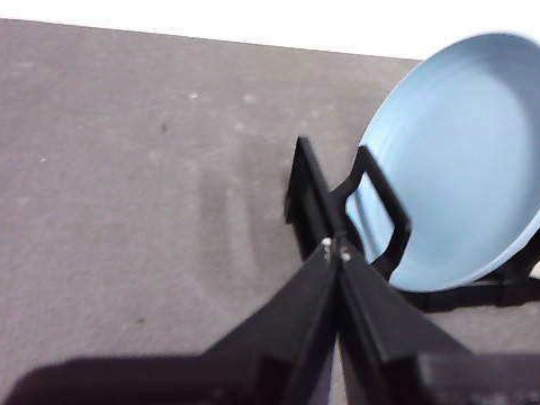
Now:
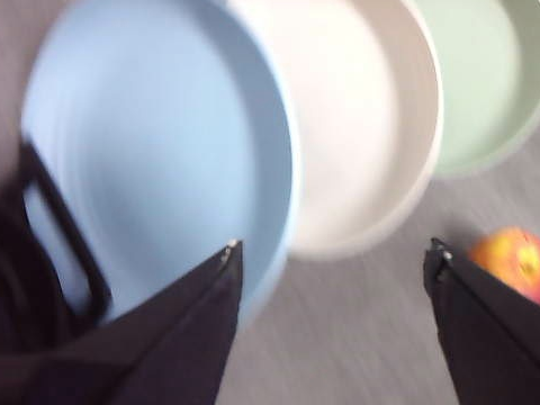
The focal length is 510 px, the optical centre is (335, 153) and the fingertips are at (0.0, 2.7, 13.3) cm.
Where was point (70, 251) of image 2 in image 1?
[386, 210]
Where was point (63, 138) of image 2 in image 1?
[387, 147]
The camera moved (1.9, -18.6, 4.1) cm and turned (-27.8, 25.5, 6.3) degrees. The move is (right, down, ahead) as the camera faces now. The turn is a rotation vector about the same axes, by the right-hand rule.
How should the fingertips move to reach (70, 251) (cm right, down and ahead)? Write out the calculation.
In image 1: (386, 210)
Lens distortion: small
With the camera's turn undone = (386, 210) rotated by (27.8, -25.5, -6.3) degrees = (134, -48)
Shift in y = -48 − 251 = -299 px
Pixels from centre = -48 − 153 = -201 px
Depth = (focal length × move down − pixels from centre × move ahead) ÷ shift = (510 × (-18.6) − (-201) × 4.1) ÷ (-299) = (-9486 − (-824.1)) ÷ (-299) = -8661.9 ÷ (-299) = 29.0 cm
Right of the camera = (x − centre x) × depth ÷ focal length = (70 − 335) × 29.0 ÷ 510 = -15.1 cm
Down from the camera = (y − centre y) × depth ÷ focal length = (251 − 153) × 29.0 ÷ 510 = 5.6 cm
Offset = (right, down, depth) − fingertips = (-15.1, 5.6, 29.0) − (0.0, 2.7, 13.3) = (-15.1, 2.9, 15.7) cm
Would the fingertips close on that exact spot? no
